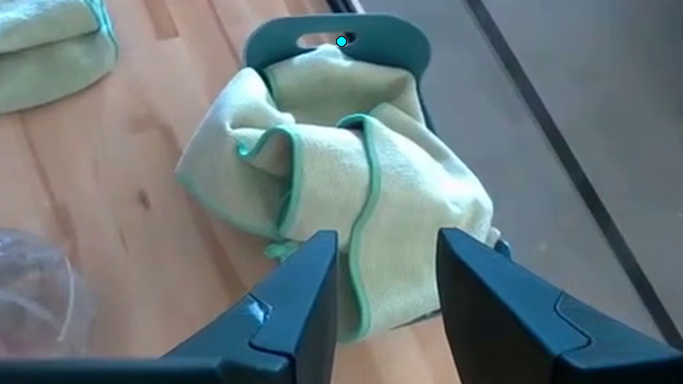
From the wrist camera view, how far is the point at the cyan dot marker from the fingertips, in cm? about 43.2 centimeters
